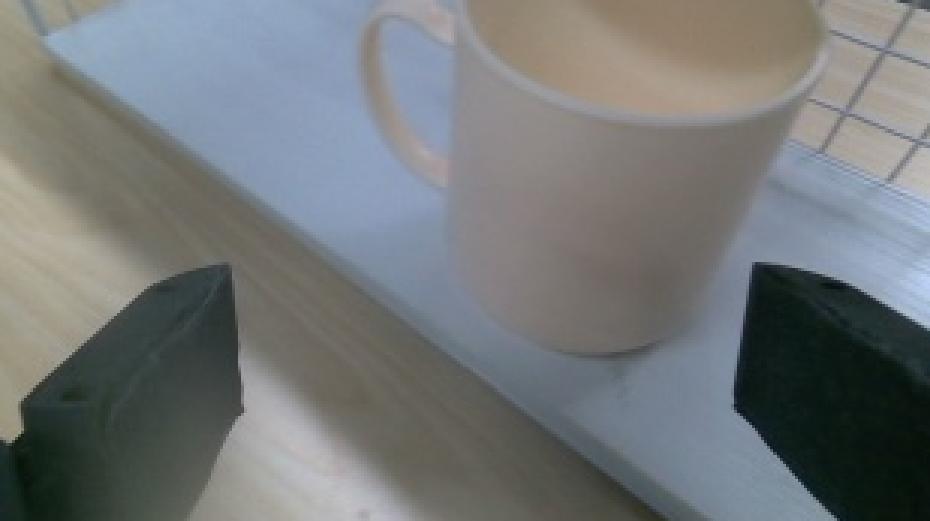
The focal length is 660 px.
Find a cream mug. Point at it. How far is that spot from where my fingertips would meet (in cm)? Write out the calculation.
Where the fingertips would meet: at (480, 308), depth: about 11.2 cm
Cream mug: at (636, 37), depth: about 18.2 cm
Forward = object depth - fingertip depth = 18.2 - 11.2 = 7.0 cm
Right of the fingertips: about 4.9 cm
Down from the fingertips: about -7.1 cm
Straight-line distance = sqrt(forward^2 + right^2 + down^2) = sqrt(7.0^2 + 4.9^2 + (-7.1)^2) = 11.1 cm
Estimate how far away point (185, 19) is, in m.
0.311
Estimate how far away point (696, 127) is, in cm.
12.2
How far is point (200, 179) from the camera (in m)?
0.261
